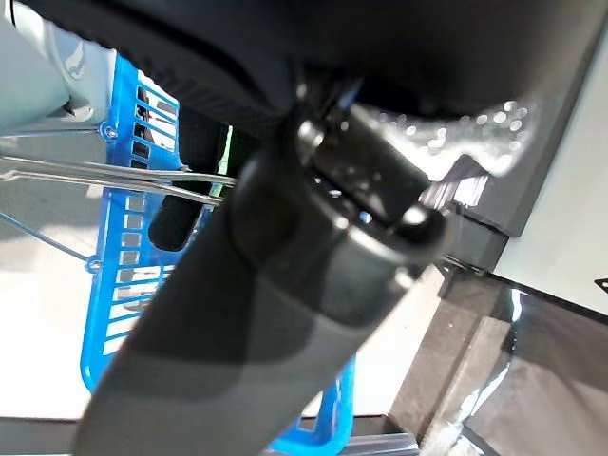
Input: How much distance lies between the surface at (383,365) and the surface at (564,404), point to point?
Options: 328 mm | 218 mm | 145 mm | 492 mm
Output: 492 mm
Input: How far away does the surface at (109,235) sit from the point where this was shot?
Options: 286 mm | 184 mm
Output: 286 mm
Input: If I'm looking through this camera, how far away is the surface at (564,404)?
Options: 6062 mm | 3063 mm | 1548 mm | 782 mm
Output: 782 mm
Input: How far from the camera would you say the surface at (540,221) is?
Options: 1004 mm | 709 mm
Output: 709 mm
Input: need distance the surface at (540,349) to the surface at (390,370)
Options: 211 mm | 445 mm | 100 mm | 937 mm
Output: 445 mm
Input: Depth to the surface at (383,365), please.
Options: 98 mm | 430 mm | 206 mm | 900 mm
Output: 900 mm
